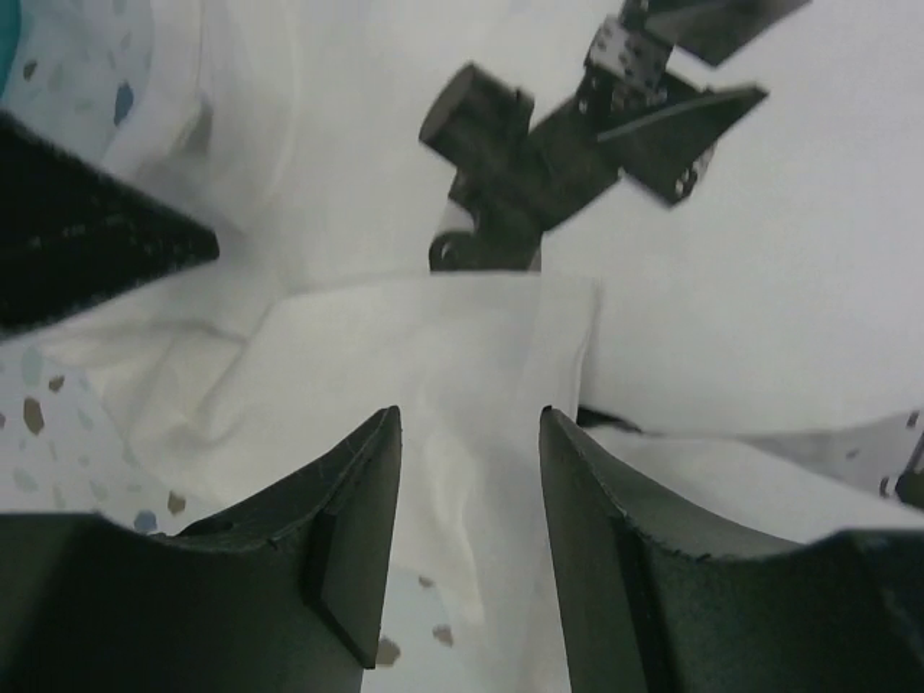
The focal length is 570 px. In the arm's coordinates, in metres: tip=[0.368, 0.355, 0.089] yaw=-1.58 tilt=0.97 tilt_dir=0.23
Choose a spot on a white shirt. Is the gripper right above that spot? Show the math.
White shirt: at (433, 361)
Where the gripper would land: (531, 411)
Offset right in the picture ≈ -0.040 m
Offset up in the picture ≈ 0.019 m
Picture right, in the arm's axes = (cos(yaw), sin(yaw)) = (cos(-1.58), sin(-1.58)) = (-0.009, -1.000)
Picture up, in the arm's axes = (-sin(yaw), cos(yaw)) = (1.000, -0.009)
Move = offset right × picture right + offset up × picture up = -0.040 × (-0.009, -1.000) + 0.019 × (1.000, -0.009) = (0.019, 0.040) m
New position = tip + move = (0.368, 0.355) + (0.019, 0.040) = (0.387, 0.395) m
Distance to move = √(0.019² + 0.040²) = 0.044 m
Lined up (within 0.02 m)? 0.044 ≥ 0.02, so no
